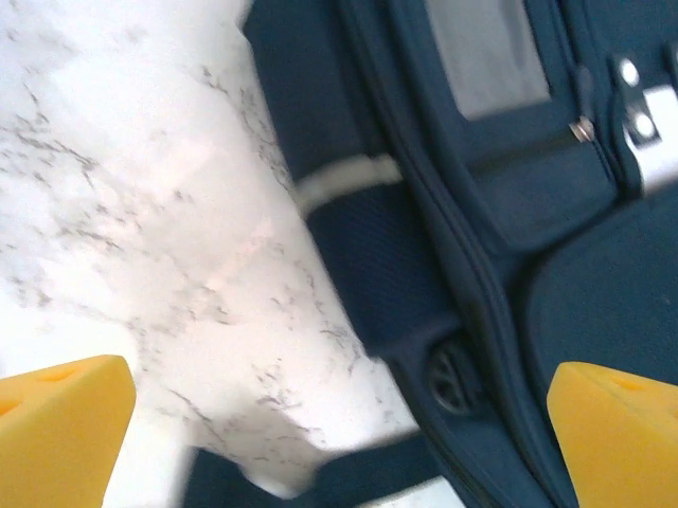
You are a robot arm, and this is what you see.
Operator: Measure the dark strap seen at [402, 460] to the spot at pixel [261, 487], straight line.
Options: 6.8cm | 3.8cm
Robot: 6.8cm
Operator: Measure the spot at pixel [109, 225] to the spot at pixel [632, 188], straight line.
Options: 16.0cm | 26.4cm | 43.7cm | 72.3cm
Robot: 26.4cm
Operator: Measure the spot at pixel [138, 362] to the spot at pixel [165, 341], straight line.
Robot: 1.3cm
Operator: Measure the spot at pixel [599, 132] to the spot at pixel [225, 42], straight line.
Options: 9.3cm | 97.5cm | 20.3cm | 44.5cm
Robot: 20.3cm
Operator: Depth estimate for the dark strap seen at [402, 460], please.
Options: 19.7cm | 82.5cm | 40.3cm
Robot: 19.7cm
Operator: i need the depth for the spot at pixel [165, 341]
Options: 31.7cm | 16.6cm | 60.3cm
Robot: 16.6cm
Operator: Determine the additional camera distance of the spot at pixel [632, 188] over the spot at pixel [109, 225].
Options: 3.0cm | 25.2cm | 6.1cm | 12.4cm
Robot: 6.1cm
